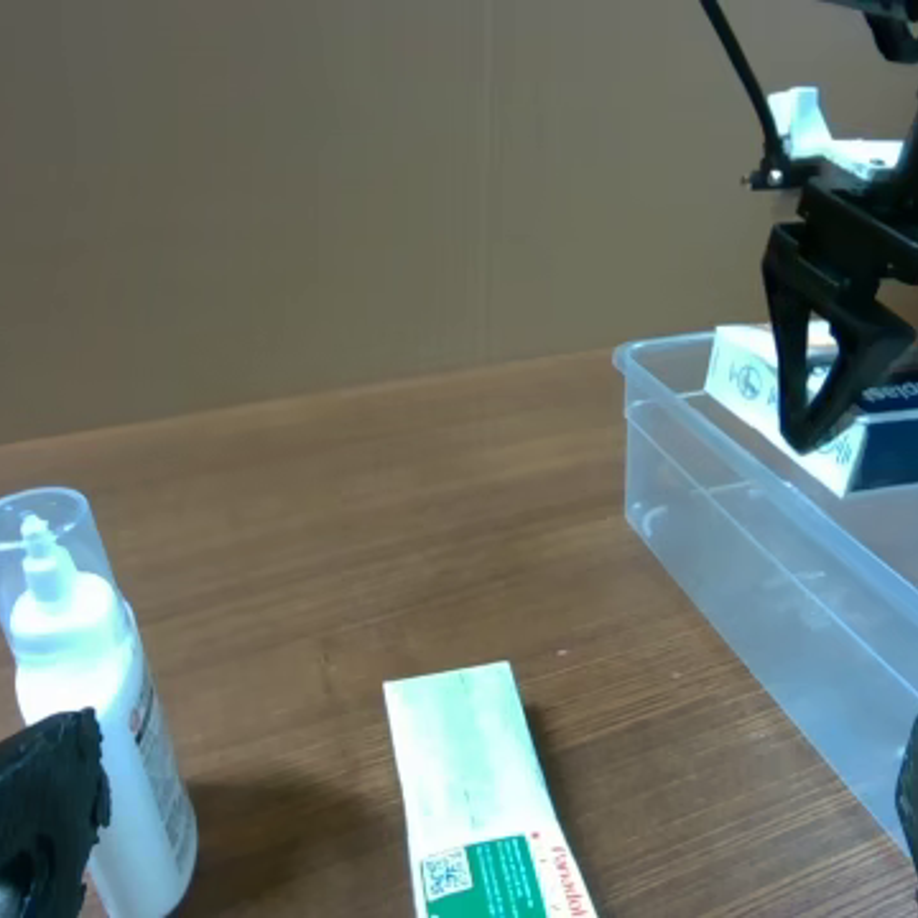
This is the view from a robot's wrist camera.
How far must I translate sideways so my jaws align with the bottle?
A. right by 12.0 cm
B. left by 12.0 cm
B.
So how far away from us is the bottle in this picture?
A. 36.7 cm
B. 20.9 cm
B.
